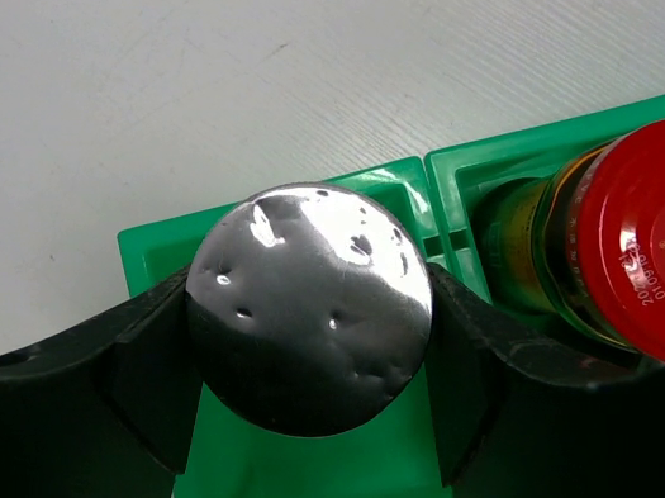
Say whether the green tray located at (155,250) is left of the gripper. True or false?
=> true
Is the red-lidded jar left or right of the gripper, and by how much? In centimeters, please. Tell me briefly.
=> My estimate is 8.8 centimetres right.
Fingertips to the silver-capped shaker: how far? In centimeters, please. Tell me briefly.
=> Something like 3.9 centimetres.
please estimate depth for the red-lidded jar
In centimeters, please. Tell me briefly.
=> I'd estimate 12.4 centimetres.
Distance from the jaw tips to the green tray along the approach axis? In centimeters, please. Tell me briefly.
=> Around 2.7 centimetres forward.
